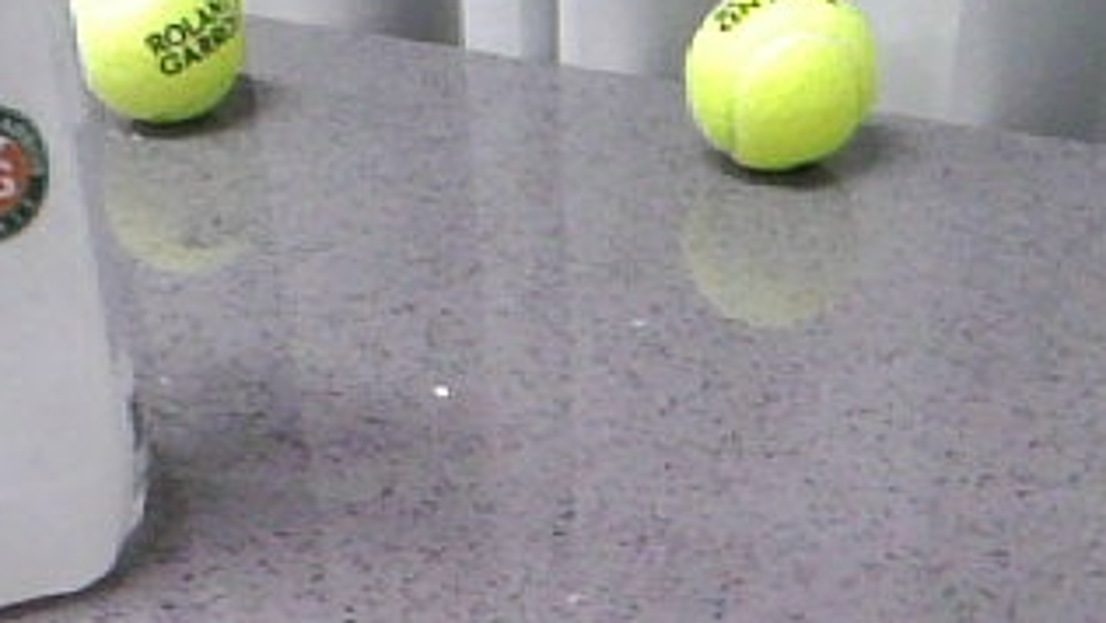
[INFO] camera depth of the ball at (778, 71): 59.9 centimeters
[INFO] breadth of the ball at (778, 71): 6.7 centimeters
